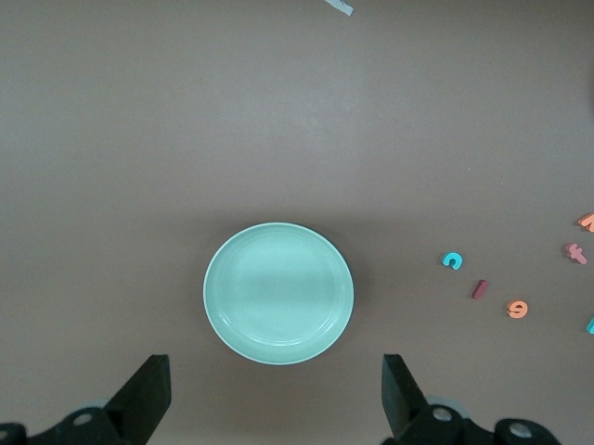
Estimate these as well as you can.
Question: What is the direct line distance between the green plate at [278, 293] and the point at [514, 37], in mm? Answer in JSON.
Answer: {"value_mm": 442}

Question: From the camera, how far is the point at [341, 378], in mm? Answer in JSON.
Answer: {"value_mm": 521}

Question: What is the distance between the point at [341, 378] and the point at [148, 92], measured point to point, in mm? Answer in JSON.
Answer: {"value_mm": 471}

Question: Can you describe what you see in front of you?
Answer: I see a round mint-green plate on a plain grey surface, with several small colourful pieces shaped like letters or numbers to the right and my two dark gripper fingers at the bottom.

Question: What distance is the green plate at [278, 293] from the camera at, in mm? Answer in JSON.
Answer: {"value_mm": 494}

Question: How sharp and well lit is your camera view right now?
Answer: The view is fairly sharp, with soft, somewhat dim lighting and faint shadows.

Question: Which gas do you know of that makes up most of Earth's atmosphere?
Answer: Nitrogen

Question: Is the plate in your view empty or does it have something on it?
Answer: It's empty.

